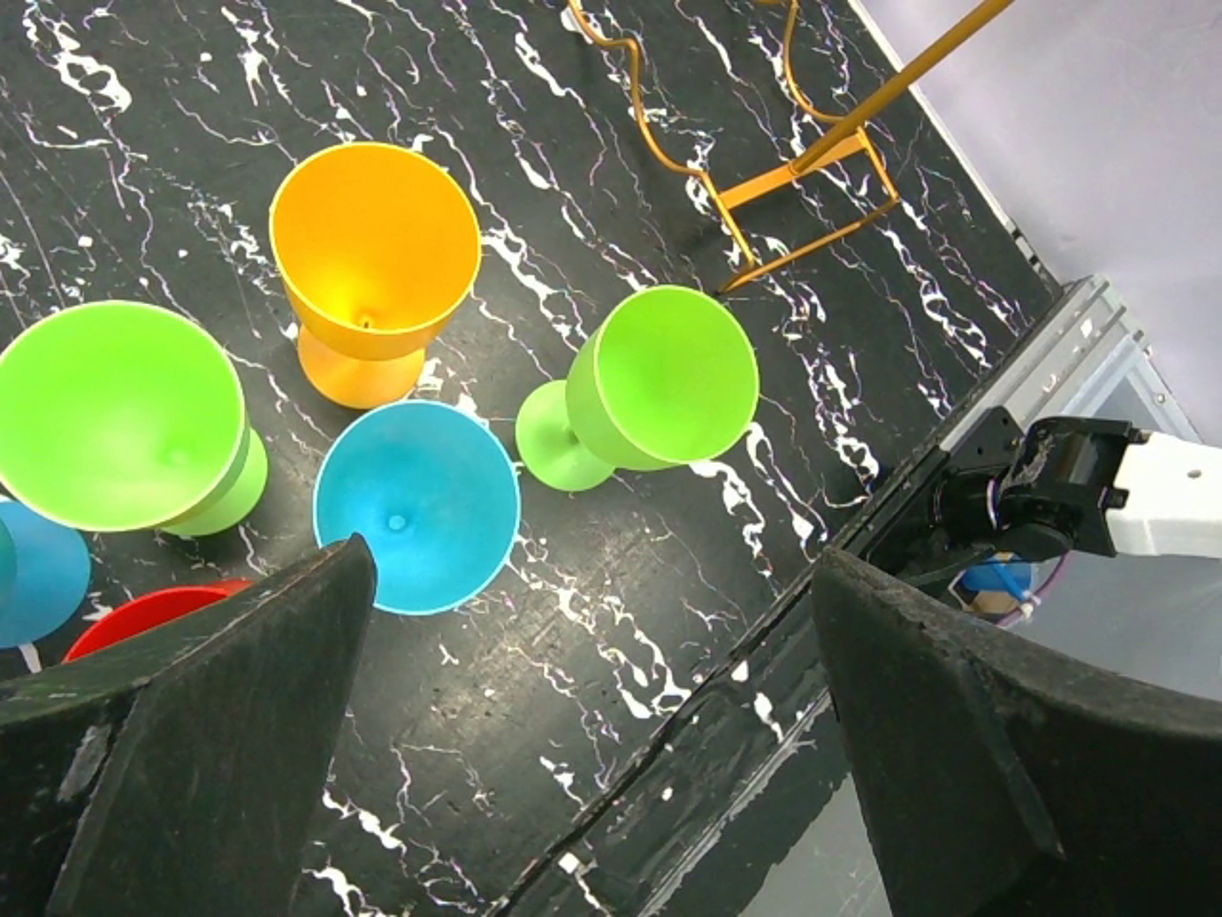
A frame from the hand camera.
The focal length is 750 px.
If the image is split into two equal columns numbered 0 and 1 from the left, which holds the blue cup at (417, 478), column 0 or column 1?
Column 0.
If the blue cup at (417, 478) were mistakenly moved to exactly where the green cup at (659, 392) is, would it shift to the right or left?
Right.
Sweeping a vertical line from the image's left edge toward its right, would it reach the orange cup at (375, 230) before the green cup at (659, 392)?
Yes.
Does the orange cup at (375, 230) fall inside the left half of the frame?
Yes.
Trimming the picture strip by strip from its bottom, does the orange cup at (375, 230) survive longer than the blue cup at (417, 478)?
Yes.
